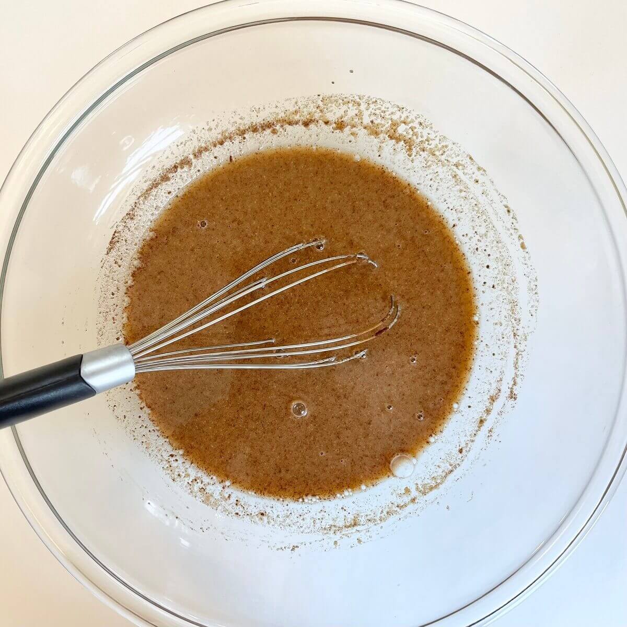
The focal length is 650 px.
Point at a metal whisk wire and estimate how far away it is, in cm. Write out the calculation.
Location: (258, 347)
Edges: (132, 354), (392, 295)
Size in the image = √((392 − 132)² + (354 − 295)²) = 267 px
Physical size ≈ 12.5 cm
Depth = focal length × physical size ÷ size in the image = 650 × 12.5 ÷ 267 = 30.4 cm
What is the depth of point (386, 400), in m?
0.319
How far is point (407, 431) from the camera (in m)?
0.321
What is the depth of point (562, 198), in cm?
29.9
